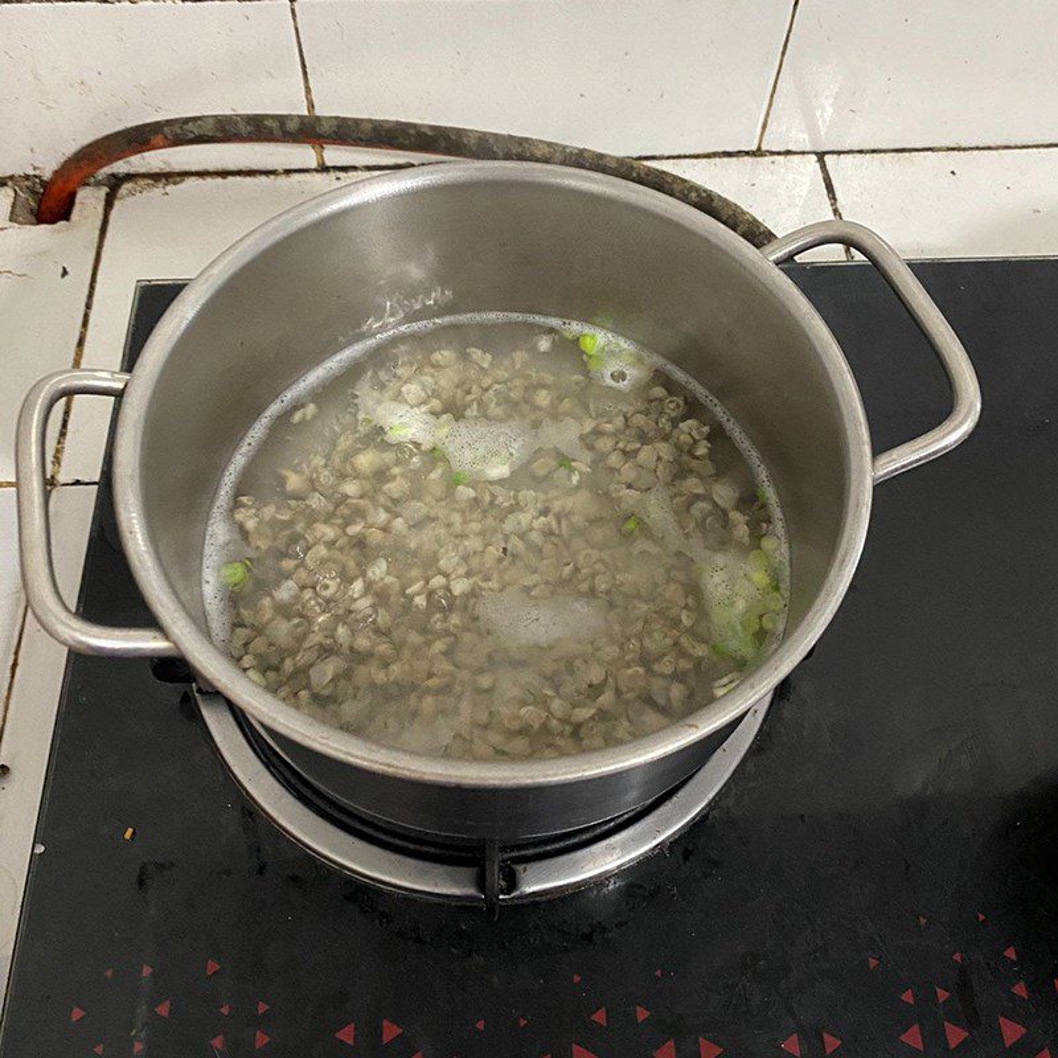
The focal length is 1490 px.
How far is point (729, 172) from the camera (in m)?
0.723
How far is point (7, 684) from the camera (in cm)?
58.9
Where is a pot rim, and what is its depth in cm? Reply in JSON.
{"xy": [431, 765], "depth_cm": 42.7}
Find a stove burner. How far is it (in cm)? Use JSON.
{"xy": [462, 861], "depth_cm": 52.1}
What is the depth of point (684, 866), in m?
0.525
